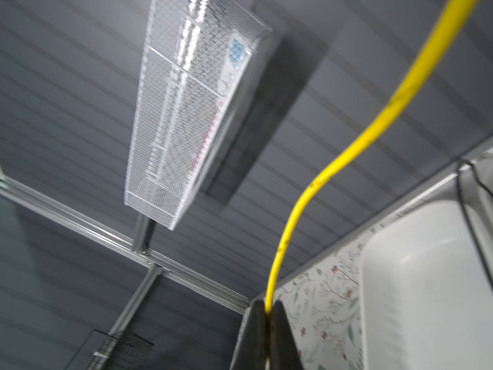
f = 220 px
Input: If the white tub at (443,337) were shoved to the right across the picture, would it head toward the edge or the middle? Format: JSON
Output: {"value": "the edge"}
Input: Turning the image 90 degrees counterclockwise, in which half would the white tub at (443,337) land, bottom or top? Format: JSON
Output: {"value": "top"}
